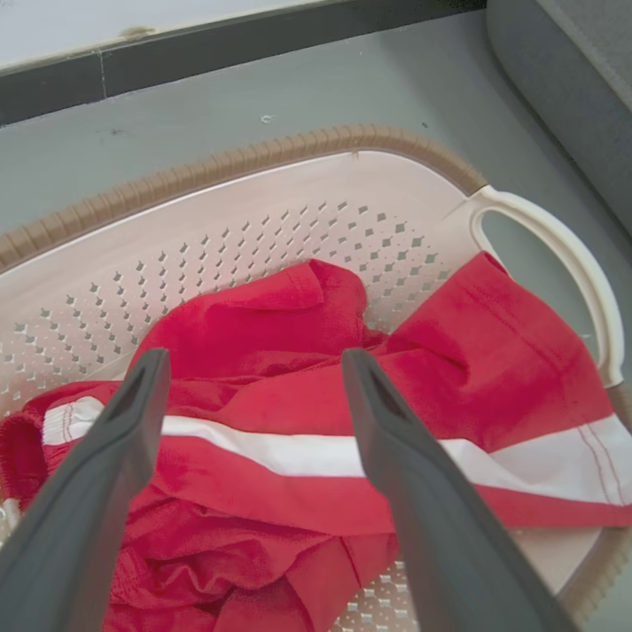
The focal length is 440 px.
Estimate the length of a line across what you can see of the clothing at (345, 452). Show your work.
Physical size ≈ 17.7 cm
Edge pixels: (285, 270), (383, 568)
Size in the image = sqrt((383 - 285)^2 + (568 - 270)^2) = 314 px
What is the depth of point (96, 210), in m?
0.185
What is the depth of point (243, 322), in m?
0.277
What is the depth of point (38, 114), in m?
0.365
